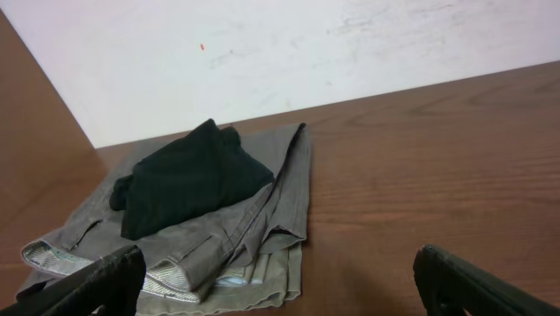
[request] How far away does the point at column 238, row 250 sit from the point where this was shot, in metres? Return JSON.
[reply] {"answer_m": 0.267}
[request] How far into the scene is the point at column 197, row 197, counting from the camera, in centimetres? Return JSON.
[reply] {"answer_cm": 31.2}
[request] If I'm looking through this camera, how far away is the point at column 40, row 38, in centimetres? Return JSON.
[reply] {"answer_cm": 55.5}
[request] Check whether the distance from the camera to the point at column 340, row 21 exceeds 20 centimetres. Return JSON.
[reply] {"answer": true}
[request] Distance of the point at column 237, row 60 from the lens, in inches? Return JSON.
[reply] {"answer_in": 22.0}
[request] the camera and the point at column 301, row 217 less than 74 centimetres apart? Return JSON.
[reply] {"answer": true}
